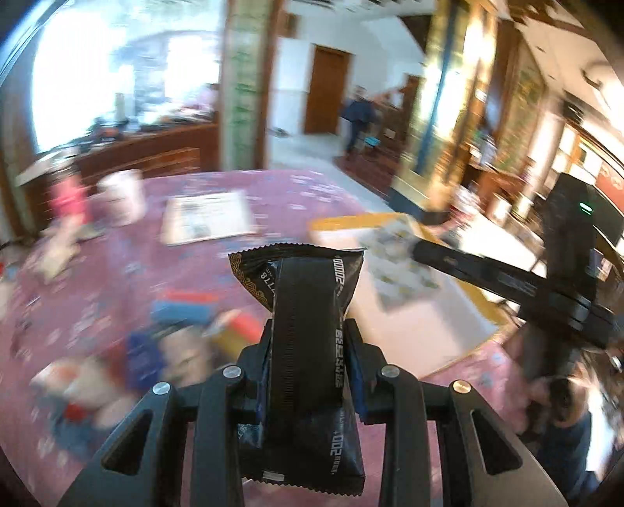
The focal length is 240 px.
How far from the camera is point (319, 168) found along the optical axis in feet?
9.602

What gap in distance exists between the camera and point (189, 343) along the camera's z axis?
0.573 ft

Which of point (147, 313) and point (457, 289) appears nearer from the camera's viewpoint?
point (147, 313)

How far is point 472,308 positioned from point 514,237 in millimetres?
3476

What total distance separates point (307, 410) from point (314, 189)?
607 mm

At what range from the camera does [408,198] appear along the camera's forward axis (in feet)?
6.876

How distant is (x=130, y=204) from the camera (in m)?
0.401

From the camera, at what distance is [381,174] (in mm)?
2665

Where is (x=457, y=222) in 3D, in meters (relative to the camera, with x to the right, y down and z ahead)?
(1.408, -0.396, 1.986)

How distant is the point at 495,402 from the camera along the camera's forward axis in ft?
0.715

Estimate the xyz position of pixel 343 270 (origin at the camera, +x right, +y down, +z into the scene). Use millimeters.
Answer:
(16, 4, 115)

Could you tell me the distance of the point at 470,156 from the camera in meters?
1.750

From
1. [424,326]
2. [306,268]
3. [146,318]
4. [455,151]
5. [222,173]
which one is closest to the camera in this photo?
[306,268]

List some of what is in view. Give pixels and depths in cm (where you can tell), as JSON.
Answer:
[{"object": "black snack packet", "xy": [308, 312], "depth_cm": 9.6}, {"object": "purple tablecloth", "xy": [98, 296]}, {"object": "flat white paper sheet", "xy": [207, 218], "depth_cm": 45.6}, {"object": "person", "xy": [357, 113], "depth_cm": 254.2}, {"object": "white roll", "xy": [123, 195], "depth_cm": 37.4}]

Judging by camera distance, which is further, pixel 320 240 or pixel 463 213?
pixel 463 213

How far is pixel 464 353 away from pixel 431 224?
2.183m

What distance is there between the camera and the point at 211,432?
5.0 centimetres

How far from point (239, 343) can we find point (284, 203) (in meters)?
0.389
